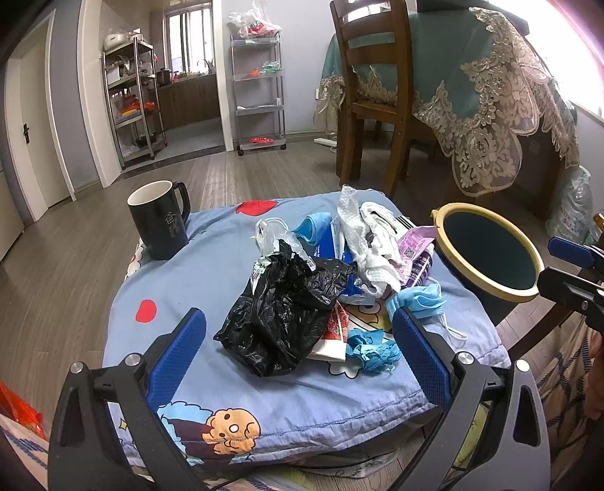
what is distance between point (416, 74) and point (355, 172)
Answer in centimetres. 62.2
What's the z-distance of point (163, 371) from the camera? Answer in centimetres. 6.4
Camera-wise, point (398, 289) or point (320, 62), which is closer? point (398, 289)
